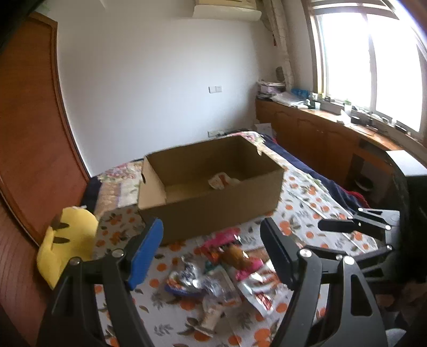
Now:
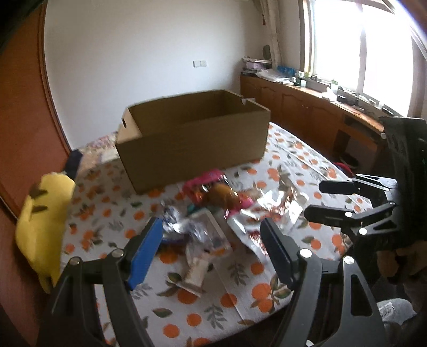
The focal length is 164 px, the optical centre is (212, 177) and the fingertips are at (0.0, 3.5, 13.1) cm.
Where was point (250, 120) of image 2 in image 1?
[264, 181]
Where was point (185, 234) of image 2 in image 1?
[202, 289]
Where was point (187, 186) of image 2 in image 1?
[205, 247]
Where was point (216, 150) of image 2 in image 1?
[232, 210]
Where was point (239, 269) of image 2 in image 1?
[245, 317]
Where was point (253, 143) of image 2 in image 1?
[267, 199]
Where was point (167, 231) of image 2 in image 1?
[187, 285]
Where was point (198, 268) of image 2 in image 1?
[212, 316]
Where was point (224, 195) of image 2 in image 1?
[237, 258]
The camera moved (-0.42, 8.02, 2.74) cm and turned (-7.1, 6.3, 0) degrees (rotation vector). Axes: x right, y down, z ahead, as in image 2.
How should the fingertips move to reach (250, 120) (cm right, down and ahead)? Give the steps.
In image 1: (264, 181)
Lens distortion: too large to triangulate
Depth by eye ≈ 30.2 cm
Right of the camera ≈ 7.4 cm
Down from the camera ≈ -11.1 cm
From the fingertips = (right, down, depth) − fingertips = (7.4, -11.1, 30.2) − (0.0, 3.5, 13.1) = (7.4, -14.6, 17.1) cm
Would the fingertips close on that exact spot? no
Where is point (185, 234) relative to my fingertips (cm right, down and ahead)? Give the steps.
In image 1: (202, 289)
Lens distortion: too large to triangulate
Depth by eye ≈ 22.8 cm
Right of the camera ≈ -4.0 cm
Down from the camera ≈ 8.4 cm
From the fingertips = (right, down, depth) − fingertips = (-4.0, 8.4, 22.8) − (0.0, 3.5, 13.1) = (-4.0, 4.9, 9.7) cm
Would the fingertips close on that exact spot? no
